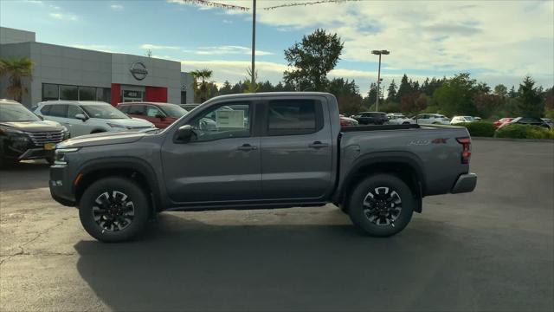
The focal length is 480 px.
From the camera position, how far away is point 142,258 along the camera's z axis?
18.3 ft

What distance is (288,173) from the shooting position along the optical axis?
6.25 m

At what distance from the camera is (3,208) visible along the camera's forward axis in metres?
8.10

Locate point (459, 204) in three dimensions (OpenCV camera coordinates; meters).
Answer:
(3.36, 0.89, 8.91)

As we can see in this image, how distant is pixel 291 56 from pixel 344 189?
60.0 m

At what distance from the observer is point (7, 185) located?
1045cm

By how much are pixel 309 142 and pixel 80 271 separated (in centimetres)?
308

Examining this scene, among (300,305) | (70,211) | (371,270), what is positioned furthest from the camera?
(70,211)

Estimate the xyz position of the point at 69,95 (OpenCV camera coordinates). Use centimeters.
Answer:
(-1519, -441, 3541)

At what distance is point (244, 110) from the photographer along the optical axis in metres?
6.38

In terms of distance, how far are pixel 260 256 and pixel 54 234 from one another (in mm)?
2965

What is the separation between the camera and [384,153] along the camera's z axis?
631 centimetres

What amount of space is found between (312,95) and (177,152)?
195 centimetres

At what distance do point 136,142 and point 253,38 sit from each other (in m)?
19.6

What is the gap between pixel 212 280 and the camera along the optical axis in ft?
15.9

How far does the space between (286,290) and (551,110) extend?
66019 millimetres

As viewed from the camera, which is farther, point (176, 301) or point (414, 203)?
point (414, 203)

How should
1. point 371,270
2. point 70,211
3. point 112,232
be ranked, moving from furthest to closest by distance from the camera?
point 70,211 > point 112,232 > point 371,270

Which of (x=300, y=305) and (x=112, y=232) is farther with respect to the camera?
(x=112, y=232)

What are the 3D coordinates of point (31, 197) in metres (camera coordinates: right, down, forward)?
(-4.61, 0.77, 9.08)

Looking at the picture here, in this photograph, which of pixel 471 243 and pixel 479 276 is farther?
pixel 471 243

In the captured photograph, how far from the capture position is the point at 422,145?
6.37 m

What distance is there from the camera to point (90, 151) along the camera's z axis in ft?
20.1
